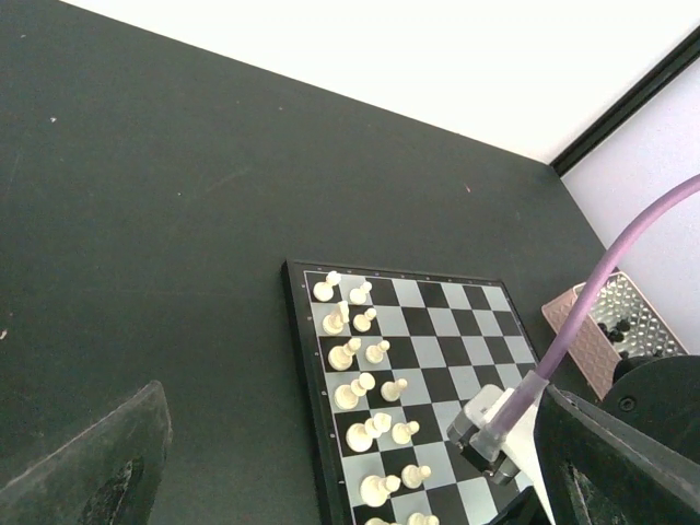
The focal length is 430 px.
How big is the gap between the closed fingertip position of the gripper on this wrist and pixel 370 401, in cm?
25.1

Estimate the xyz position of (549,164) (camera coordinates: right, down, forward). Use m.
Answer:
(0.423, -0.215, 0.910)

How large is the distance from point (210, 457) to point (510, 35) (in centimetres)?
68.3

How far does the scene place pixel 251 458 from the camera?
0.286 metres

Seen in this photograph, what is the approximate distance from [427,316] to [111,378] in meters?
0.273

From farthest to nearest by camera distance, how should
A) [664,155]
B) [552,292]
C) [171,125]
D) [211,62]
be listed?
[664,155] > [552,292] > [211,62] > [171,125]

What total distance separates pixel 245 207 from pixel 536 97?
1.972 ft

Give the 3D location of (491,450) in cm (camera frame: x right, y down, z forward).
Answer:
(7.0, 9.3, 21.4)

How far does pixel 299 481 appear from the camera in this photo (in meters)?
0.292

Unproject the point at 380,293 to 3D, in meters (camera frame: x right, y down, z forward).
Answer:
(0.027, 0.027, 0.409)

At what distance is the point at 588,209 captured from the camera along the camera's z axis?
849 mm

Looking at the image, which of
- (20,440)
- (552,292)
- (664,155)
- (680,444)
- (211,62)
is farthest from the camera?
(664,155)

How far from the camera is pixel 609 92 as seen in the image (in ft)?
2.554

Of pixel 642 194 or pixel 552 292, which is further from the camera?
pixel 642 194

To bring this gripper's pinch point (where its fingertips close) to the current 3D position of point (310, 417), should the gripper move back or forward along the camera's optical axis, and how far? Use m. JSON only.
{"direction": "forward", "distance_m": 0.216}

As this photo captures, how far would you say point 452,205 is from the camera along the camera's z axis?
0.594 m

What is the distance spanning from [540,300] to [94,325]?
1.661ft

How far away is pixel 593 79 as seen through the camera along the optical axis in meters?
0.746

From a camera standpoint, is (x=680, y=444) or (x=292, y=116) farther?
(x=292, y=116)

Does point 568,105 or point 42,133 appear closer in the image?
point 42,133

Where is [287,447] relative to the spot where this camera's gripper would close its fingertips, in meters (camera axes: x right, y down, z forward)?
(-0.046, 0.096, 0.206)

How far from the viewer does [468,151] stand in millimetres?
721

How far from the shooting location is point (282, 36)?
574 millimetres

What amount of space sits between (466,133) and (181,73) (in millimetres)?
511

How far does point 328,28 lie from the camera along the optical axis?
57.8 cm

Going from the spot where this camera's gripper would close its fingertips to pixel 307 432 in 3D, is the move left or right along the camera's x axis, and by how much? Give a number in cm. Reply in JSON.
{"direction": "left", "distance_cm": 3.3}

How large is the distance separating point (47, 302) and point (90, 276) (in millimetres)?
32
